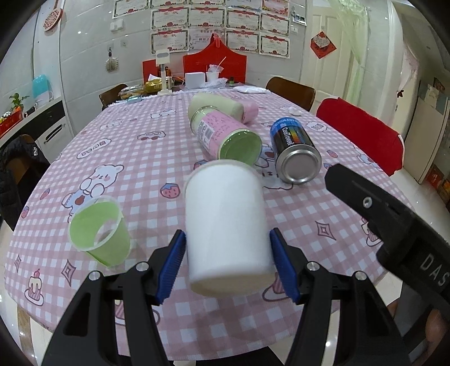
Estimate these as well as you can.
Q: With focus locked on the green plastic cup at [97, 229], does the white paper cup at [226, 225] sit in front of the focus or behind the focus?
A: in front of the focus
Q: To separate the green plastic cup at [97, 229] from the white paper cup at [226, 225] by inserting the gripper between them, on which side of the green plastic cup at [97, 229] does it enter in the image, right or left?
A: right
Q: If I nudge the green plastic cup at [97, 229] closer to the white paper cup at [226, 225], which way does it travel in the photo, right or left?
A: right
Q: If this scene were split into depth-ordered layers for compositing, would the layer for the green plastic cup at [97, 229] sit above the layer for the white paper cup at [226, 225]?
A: no
